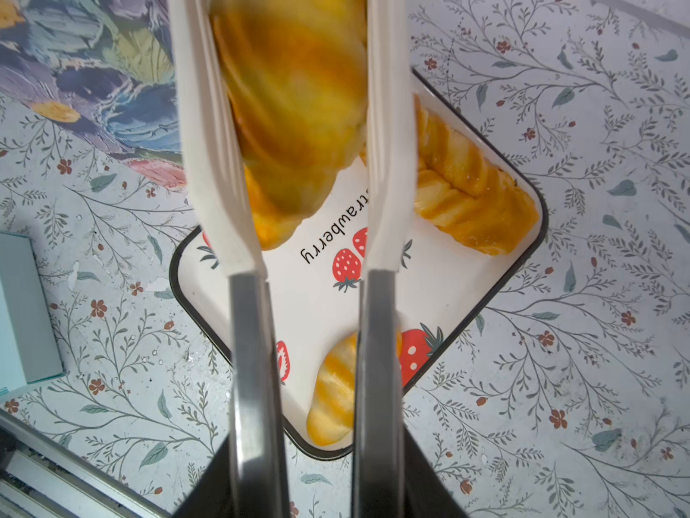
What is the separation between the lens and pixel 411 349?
314mm

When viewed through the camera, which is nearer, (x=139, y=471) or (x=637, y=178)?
(x=139, y=471)

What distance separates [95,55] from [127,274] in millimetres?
228

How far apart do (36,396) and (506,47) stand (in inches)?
25.74

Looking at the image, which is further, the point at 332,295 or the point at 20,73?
the point at 332,295

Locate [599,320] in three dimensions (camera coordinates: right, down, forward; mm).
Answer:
(271, 62, 337)

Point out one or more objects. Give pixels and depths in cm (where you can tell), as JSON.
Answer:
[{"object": "striped croissant", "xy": [294, 112]}, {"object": "braided loaf", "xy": [473, 197], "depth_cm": 30.7}]

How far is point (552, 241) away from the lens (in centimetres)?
34.3

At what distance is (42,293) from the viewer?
295 mm

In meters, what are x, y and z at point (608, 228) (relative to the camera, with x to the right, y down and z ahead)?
(0.291, -0.032, 0.349)

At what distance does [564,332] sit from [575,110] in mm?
241

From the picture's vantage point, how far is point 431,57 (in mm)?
355

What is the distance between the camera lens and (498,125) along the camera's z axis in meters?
0.353

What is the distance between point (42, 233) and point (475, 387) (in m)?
0.509

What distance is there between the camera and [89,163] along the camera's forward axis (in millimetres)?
314

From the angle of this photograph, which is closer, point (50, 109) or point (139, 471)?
point (50, 109)

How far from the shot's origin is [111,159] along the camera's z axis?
315 mm

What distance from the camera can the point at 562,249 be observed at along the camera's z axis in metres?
0.342
